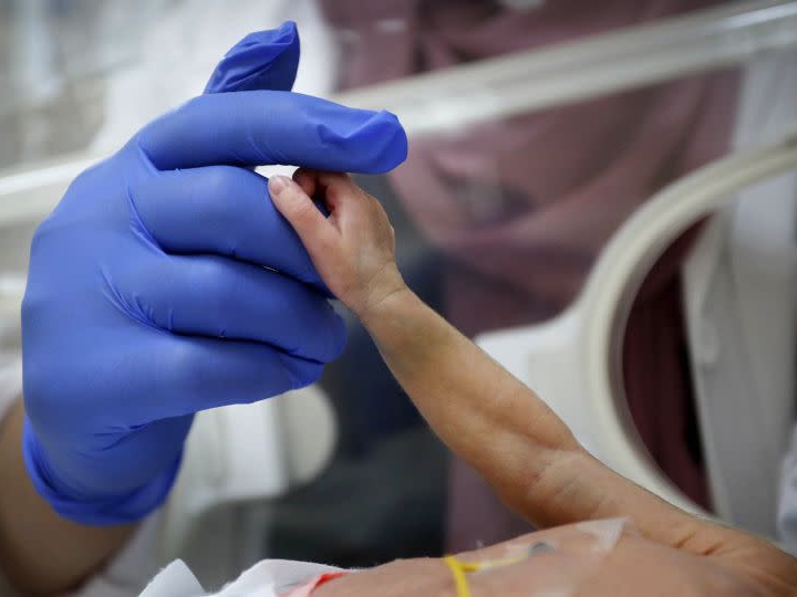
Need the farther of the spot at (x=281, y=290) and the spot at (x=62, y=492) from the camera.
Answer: The spot at (x=62, y=492).
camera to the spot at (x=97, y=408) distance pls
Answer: Roughly 343 millimeters.
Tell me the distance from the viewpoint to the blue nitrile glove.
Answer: Roughly 332 millimeters.
